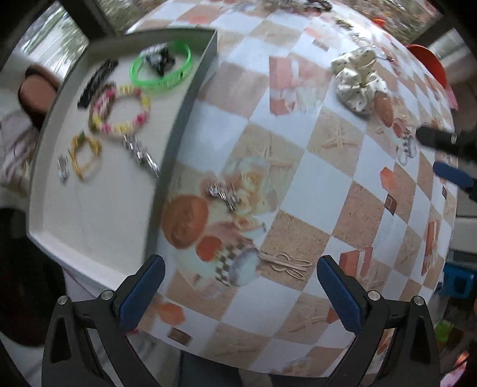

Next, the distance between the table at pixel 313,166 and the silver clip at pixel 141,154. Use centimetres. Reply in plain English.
Straight-line distance, the table at pixel 313,166 to the silver clip at pixel 141,154: 17.0 cm.
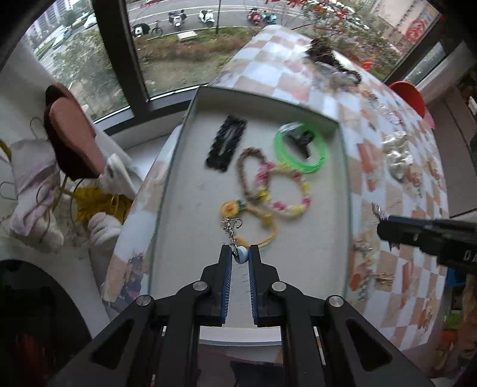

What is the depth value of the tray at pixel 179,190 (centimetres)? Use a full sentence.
The camera sees the tray at pixel 179,190 at a depth of 19.9 cm.
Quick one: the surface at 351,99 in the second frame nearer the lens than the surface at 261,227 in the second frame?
no
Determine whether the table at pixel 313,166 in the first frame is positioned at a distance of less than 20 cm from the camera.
yes
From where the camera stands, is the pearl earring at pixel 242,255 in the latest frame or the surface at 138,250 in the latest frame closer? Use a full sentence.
The nearer to the camera, of the pearl earring at pixel 242,255 in the latest frame and the surface at 138,250 in the latest frame, is the pearl earring at pixel 242,255 in the latest frame.
